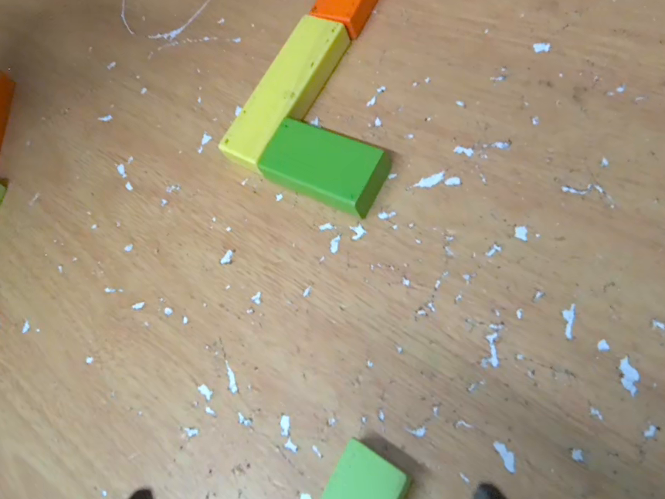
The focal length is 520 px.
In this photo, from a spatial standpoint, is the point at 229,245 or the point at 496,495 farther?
the point at 229,245

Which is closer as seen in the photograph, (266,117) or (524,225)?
(524,225)

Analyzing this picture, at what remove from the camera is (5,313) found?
29.5 cm

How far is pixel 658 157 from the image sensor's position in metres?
0.214

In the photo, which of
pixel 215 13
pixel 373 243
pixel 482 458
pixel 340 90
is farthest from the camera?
pixel 215 13

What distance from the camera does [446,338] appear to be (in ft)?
0.699

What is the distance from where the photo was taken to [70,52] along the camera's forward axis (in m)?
0.375

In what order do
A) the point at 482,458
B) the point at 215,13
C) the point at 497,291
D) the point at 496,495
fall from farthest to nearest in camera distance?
the point at 215,13
the point at 497,291
the point at 482,458
the point at 496,495

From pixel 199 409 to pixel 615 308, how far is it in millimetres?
174

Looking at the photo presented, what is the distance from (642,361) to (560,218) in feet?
0.188

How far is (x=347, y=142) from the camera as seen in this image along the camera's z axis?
9.72 inches

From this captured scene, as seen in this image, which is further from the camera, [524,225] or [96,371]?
[96,371]

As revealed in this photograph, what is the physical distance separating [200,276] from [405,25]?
168mm

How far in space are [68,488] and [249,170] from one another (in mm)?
168

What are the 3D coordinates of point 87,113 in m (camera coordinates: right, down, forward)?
(-0.168, -0.087, 0.340)

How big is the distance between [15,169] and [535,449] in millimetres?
348

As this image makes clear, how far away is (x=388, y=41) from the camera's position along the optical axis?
0.283 m

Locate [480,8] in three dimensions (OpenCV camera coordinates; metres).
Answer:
(0.077, -0.119, 0.271)

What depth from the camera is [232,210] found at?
271mm

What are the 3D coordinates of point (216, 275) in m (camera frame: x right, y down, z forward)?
(-0.059, 0.011, 0.259)

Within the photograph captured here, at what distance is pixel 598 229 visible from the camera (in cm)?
21.1

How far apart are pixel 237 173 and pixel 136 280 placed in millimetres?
76

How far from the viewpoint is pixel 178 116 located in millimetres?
312
